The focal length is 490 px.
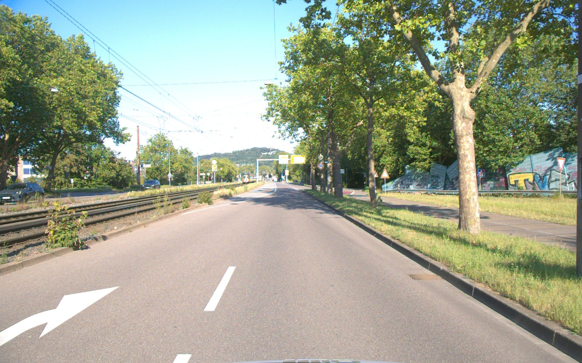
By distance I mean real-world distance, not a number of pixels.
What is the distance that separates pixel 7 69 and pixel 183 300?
130ft

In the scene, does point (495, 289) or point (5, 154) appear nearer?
point (495, 289)

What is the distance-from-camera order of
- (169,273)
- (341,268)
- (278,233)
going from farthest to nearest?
1. (278,233)
2. (341,268)
3. (169,273)

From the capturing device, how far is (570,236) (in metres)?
13.4

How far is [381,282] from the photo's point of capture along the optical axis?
24.4 feet

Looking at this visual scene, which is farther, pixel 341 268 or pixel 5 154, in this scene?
pixel 5 154

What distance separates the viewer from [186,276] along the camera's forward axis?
7763 mm

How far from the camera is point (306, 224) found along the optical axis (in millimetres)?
16962

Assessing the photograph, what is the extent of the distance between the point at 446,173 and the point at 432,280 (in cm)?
5436

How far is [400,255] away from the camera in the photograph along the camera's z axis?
400 inches

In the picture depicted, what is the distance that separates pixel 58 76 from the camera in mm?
52287

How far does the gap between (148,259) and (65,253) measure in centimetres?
178

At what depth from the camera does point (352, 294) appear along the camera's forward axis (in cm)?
666

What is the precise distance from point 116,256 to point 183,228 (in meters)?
5.57

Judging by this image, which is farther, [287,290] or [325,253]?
[325,253]

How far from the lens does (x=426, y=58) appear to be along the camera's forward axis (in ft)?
42.1

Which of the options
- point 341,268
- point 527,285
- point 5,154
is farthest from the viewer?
point 5,154

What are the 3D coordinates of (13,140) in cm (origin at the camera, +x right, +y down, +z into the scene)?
(-3066, -396, 5320)

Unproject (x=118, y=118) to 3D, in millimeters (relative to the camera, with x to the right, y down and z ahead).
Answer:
(-23085, -7446, 63820)

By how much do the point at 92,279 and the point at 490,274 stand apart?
5846 millimetres

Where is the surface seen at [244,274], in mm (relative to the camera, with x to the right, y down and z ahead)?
(-834, 1485, 7953)

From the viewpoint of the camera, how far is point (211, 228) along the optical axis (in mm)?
15317

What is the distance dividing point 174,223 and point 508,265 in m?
11.8
